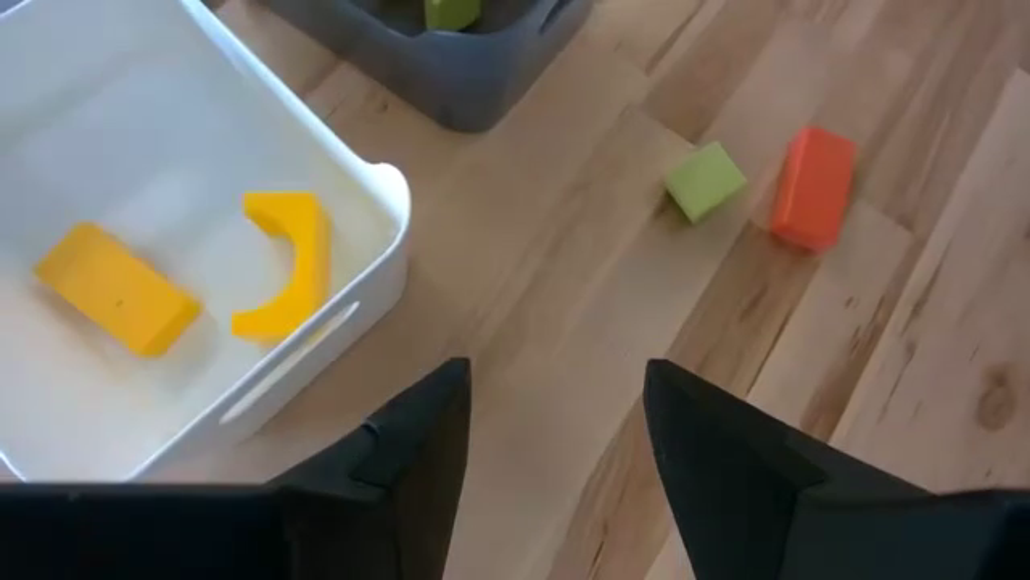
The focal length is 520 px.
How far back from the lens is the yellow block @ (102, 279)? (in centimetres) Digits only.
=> 21.9
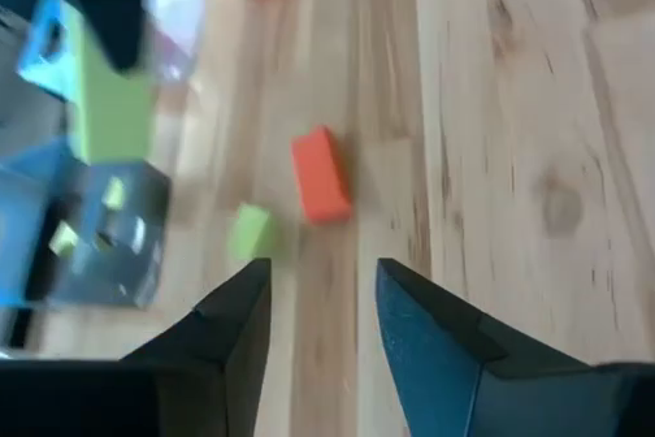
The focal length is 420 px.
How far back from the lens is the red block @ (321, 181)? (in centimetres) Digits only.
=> 27.9
